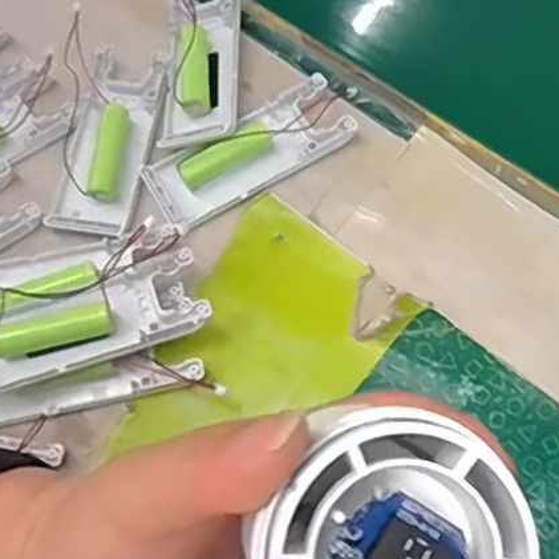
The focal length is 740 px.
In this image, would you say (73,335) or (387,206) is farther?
(387,206)

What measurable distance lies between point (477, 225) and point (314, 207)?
8.1cm

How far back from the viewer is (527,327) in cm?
34.1

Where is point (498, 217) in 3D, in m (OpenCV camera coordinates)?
(0.109, -0.031, 0.365)

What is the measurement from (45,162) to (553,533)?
0.966 ft

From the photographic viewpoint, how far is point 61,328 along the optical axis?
31.6cm

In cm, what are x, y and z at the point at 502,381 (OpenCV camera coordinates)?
(10.0, 4.6, 32.9)

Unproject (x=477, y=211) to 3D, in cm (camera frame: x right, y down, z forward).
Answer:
(9.9, -3.4, 36.6)

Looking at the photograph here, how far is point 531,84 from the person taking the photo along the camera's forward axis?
0.829 meters

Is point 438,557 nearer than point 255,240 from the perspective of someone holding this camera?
Yes

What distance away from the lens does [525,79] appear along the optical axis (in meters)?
0.833

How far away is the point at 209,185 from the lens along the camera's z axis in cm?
36.9

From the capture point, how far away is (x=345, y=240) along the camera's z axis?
0.360 meters

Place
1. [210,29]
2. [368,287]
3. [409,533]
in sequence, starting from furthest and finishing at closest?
[210,29]
[368,287]
[409,533]

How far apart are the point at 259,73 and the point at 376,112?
6.9 centimetres

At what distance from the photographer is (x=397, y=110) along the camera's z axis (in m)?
0.386

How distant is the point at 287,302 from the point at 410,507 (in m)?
0.207

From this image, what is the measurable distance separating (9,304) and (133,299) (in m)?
0.053

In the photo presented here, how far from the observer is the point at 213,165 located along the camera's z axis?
0.365 meters

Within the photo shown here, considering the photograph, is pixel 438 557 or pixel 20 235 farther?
pixel 20 235

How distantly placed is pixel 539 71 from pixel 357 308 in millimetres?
594

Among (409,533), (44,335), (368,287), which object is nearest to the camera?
(409,533)

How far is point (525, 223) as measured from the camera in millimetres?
363
